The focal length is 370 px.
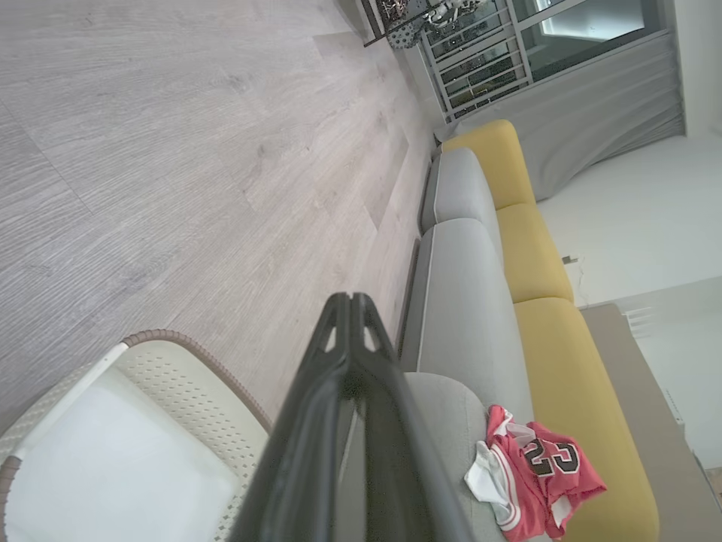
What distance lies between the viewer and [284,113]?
1041 millimetres

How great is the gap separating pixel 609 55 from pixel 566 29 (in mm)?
457

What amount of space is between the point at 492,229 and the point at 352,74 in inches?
43.04

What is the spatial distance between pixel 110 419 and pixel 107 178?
340 mm

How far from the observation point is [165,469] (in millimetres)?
438

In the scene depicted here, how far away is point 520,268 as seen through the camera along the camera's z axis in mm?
2254

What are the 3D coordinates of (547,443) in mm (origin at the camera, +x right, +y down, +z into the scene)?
(316, 292, 622)

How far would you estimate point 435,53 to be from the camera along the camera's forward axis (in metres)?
3.451

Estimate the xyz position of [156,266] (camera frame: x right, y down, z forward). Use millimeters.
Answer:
(-317, -8, 561)

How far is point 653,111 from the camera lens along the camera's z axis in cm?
312.8

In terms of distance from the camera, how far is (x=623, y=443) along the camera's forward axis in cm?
127.9

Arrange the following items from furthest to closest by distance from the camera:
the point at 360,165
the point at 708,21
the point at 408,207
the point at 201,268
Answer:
1. the point at 708,21
2. the point at 408,207
3. the point at 360,165
4. the point at 201,268

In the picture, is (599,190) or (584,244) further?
(599,190)

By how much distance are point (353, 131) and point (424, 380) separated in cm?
113.0

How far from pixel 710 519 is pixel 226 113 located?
1.938 metres

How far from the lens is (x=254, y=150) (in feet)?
2.843

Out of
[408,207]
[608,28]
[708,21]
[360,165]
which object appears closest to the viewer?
[360,165]

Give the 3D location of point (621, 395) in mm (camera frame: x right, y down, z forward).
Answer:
(1192, 571, 1667)

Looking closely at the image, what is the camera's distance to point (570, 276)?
250.9 cm

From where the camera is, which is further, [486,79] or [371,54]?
[486,79]

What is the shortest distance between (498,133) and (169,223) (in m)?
2.721

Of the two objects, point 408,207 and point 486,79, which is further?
point 486,79

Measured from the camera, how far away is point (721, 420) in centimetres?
173.0
